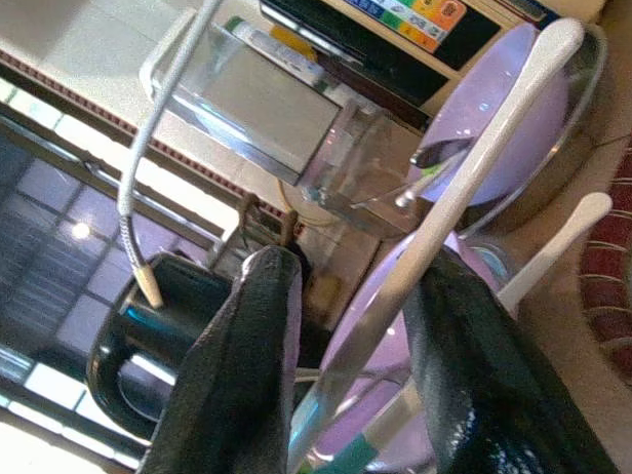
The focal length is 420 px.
**I'm checking: the white handle at (472, 162) further than 12 centimetres from the camera?**
no

**Which is closer: the spot at pixel (307, 8), the spot at pixel (287, 219)?**
the spot at pixel (307, 8)

**Which has the larger distance to the camera, the spot at pixel (365, 184) or the spot at pixel (193, 371)?**
the spot at pixel (365, 184)

**Can you see whether the spot at pixel (522, 193) or the spot at pixel (561, 42) is farther from the camera?**
the spot at pixel (522, 193)

